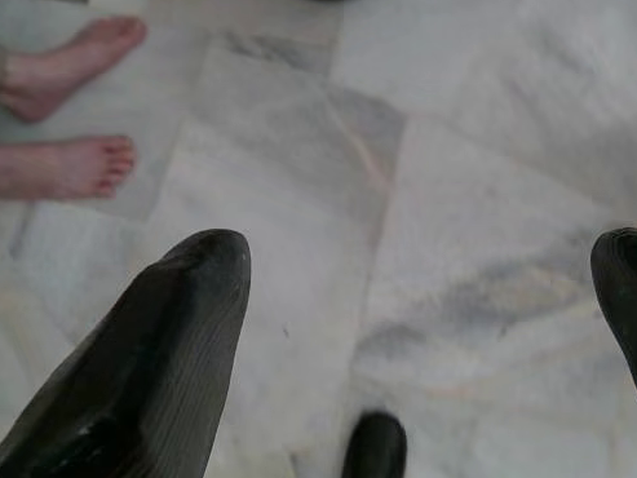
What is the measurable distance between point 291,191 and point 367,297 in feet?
0.596

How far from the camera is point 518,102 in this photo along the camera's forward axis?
0.711 m

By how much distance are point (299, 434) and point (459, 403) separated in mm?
202

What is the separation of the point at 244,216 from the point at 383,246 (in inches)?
7.80

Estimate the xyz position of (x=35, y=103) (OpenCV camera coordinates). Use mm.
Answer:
(-433, -207, 809)

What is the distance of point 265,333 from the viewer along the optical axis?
699mm

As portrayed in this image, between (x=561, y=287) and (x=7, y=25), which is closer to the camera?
(x=561, y=287)

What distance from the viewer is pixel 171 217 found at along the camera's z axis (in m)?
0.763

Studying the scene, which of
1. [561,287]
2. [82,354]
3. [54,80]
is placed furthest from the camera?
[54,80]

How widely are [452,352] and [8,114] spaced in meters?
0.776

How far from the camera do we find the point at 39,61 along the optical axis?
78.0 cm

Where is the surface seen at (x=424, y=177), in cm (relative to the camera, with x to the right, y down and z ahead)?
(14.3, -8.4, 70.2)

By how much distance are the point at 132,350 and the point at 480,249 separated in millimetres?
652

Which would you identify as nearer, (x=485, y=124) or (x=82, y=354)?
(x=82, y=354)

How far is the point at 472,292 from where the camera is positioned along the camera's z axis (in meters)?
0.662

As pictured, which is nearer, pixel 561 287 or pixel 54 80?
pixel 561 287

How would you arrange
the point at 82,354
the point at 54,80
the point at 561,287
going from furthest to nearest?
the point at 54,80 → the point at 561,287 → the point at 82,354

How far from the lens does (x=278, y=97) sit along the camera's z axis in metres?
0.775

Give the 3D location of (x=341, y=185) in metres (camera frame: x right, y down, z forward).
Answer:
(0.031, -0.075, 0.720)

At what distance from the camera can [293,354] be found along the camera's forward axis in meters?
0.687

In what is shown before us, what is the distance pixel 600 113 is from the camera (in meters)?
0.709

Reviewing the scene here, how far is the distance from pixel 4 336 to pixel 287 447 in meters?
0.443

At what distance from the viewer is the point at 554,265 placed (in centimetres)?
66.2
